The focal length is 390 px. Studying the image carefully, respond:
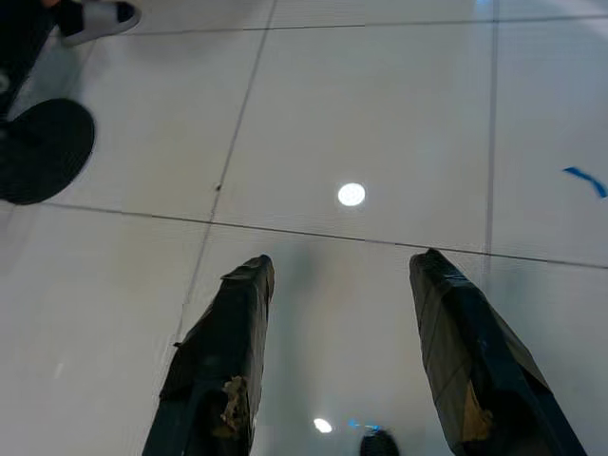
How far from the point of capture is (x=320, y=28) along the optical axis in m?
0.968

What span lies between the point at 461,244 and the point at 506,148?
8.88 inches

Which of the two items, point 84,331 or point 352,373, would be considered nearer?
point 352,373

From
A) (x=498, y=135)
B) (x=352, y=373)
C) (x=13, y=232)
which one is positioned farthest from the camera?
(x=13, y=232)

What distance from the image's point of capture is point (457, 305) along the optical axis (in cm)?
7.8

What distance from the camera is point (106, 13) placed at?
43.36 inches

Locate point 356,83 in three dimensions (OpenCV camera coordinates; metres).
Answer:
(0.119, -0.321, 0.883)

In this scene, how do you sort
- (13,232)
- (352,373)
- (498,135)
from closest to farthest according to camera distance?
(352,373)
(498,135)
(13,232)

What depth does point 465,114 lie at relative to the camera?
806mm

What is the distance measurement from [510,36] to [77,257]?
1.094 meters

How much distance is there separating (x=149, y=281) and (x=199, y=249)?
0.128 m

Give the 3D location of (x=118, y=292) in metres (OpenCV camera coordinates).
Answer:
(-0.404, 0.149, 0.832)

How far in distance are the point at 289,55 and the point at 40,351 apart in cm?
88.5

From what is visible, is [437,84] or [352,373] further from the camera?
[437,84]

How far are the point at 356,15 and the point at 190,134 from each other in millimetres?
506

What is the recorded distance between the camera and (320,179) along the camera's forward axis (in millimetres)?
823

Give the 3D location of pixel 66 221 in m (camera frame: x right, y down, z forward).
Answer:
(-0.575, -0.003, 0.924)

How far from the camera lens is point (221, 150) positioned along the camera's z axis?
0.901 m

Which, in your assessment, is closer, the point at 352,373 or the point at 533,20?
the point at 352,373

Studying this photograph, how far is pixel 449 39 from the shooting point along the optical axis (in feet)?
2.871

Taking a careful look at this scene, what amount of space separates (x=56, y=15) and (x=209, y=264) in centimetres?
88.9

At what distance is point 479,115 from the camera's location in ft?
2.624

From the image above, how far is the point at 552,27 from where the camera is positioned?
84.1cm
